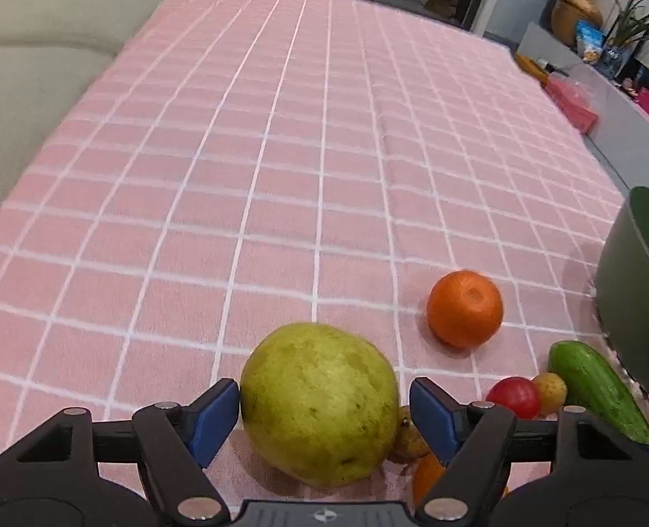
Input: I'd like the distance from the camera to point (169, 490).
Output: roughly 6.2 cm
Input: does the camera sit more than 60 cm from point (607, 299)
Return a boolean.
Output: false
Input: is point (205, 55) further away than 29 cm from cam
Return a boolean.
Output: true
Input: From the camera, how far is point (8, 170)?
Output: roughly 25.6 cm
